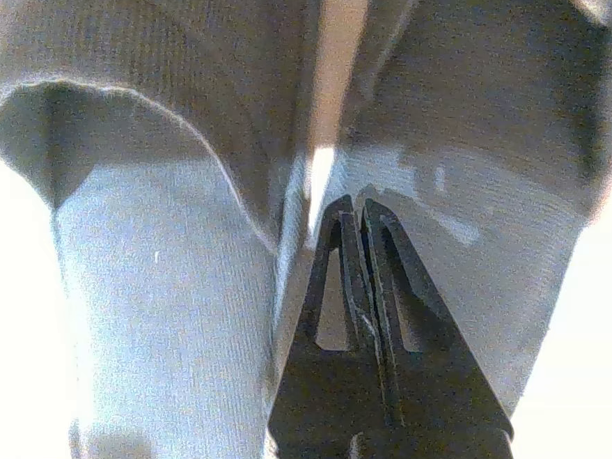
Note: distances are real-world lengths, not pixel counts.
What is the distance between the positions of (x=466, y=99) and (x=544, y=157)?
35mm

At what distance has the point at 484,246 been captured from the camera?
154 mm

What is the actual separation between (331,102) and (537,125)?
0.07 meters

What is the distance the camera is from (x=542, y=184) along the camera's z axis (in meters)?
0.15

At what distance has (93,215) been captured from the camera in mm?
146

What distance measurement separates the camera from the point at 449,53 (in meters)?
0.14

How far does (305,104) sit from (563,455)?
20.0 centimetres

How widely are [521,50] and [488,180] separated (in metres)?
0.04

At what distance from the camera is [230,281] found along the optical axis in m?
0.15

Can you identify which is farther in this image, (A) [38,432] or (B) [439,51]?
(A) [38,432]

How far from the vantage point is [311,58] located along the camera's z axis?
14.4 cm

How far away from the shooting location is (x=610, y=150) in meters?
0.15

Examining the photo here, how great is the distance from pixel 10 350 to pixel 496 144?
24.6cm

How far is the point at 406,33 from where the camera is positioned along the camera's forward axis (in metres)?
0.14

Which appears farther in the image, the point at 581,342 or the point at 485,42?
the point at 581,342

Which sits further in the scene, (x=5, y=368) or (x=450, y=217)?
(x=5, y=368)

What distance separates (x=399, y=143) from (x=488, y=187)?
0.113 ft

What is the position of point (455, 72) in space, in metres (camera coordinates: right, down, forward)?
(0.048, -0.050, 0.141)

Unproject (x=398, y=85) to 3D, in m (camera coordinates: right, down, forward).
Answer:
(0.030, -0.046, 0.143)

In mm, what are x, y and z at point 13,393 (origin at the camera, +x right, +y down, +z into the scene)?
(-152, 85, 237)

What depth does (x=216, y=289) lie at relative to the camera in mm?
152
